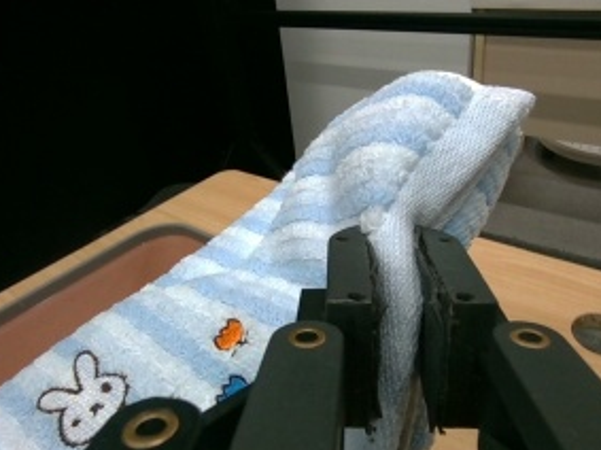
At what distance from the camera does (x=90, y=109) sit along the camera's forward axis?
4.870 feet

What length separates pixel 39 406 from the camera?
97 millimetres

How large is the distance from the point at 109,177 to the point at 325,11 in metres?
0.882

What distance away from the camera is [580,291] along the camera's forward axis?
393 millimetres

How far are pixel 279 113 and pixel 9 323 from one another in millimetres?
1360

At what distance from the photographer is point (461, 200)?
0.454 ft

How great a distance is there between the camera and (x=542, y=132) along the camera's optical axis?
4.222 ft

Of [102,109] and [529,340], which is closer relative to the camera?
[529,340]

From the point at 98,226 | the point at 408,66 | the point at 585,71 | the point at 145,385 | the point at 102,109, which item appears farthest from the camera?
the point at 98,226

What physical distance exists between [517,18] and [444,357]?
112.8 centimetres

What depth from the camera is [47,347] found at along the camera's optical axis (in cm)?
38.6

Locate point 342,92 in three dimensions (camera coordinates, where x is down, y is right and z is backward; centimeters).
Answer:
(-44.9, 14.8, -156.6)

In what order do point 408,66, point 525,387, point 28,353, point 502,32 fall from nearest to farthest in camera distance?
point 525,387 → point 28,353 → point 502,32 → point 408,66

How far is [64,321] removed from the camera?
39.2 centimetres

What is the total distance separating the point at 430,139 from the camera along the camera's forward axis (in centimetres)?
13.2

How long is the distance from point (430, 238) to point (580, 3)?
129.4 centimetres

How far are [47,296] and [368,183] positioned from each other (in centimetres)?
33.3

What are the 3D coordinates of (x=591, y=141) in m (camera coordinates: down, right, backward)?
(-0.235, 0.812, -1.209)

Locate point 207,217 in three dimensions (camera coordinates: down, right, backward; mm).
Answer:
(-9, -117, -609)

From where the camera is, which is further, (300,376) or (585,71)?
(585,71)

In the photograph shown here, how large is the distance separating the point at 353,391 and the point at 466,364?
0.020 meters

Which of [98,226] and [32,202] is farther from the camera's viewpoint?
[98,226]

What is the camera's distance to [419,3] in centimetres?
129.0
